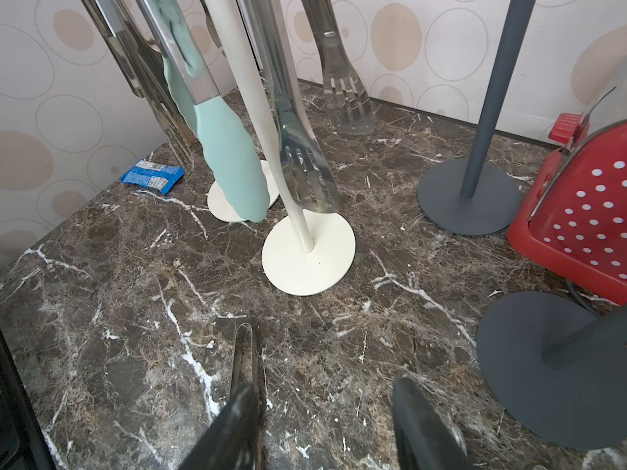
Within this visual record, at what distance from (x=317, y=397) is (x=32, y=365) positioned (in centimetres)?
40.7

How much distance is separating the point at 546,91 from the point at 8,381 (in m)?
0.87

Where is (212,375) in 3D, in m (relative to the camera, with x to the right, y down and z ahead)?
(-0.121, 0.158, 0.346)

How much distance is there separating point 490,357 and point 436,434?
28.0 centimetres

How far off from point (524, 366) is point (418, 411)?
28.6 cm

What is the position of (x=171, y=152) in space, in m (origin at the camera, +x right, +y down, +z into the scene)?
(-0.311, -0.170, 0.629)

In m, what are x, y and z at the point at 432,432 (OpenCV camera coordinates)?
(0.030, 0.045, 0.069)

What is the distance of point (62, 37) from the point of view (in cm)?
52.3

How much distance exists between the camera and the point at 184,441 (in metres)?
0.31

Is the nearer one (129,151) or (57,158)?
(57,158)

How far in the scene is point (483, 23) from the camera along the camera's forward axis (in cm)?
41.8

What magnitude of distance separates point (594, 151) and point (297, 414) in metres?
0.36

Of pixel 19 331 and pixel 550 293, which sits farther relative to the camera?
pixel 19 331

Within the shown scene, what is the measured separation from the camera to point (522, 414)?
0.26 metres

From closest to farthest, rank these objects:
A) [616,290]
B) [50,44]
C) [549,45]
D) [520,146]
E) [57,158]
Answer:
[616,290] → [549,45] → [520,146] → [50,44] → [57,158]

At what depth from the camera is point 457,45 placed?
0.46m

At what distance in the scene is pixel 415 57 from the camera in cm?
51.7

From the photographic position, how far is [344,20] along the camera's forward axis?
1.828 feet

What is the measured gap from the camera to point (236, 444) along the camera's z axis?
0.07m

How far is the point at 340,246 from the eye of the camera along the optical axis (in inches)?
15.81

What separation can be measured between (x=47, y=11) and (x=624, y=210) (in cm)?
83.8

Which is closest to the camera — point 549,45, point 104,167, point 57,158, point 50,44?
point 549,45

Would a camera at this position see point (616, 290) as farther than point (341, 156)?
No
